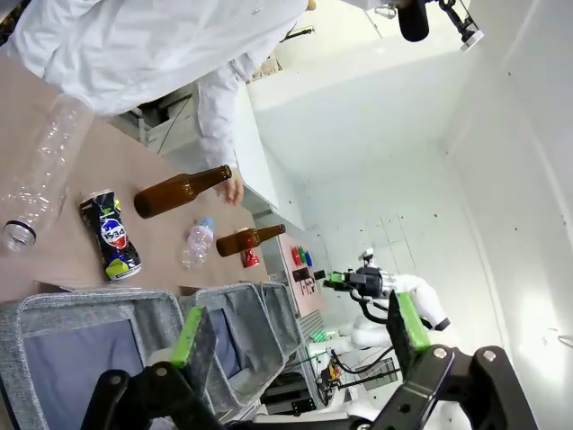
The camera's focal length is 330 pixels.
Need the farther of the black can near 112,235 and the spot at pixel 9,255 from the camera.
the black can near 112,235
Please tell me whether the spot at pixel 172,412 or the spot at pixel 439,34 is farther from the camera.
the spot at pixel 439,34
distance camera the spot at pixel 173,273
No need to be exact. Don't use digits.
sixty-two centimetres
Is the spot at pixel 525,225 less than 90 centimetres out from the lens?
no
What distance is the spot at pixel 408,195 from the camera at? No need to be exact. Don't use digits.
three hundred forty-five centimetres
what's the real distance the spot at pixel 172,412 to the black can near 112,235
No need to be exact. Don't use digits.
forty-one centimetres
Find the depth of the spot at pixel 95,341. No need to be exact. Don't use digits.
thirty-six centimetres
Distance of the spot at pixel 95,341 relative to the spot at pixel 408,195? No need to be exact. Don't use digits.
three hundred fifty-one centimetres
